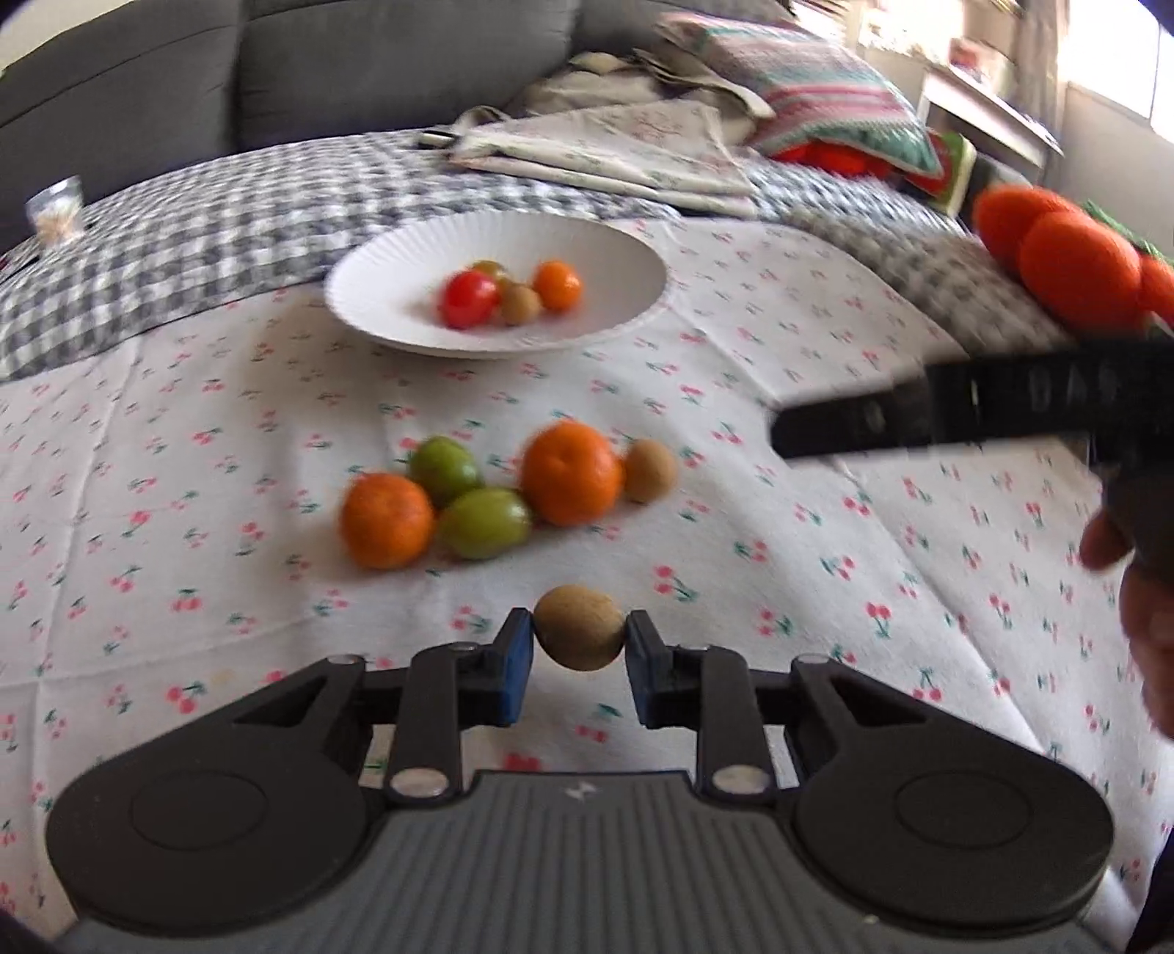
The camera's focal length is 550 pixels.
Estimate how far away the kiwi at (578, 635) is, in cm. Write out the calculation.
Real size ~ 2.3 cm
Edge pixels: (578, 585), (578, 671)
Size in pixels = 671 - 585 = 86 px
Distance = focal length * real size / size in pixels = 550 * 2.3 / 86 = 14.7 cm
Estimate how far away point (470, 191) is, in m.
0.421
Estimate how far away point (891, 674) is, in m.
0.181
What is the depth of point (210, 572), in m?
0.196
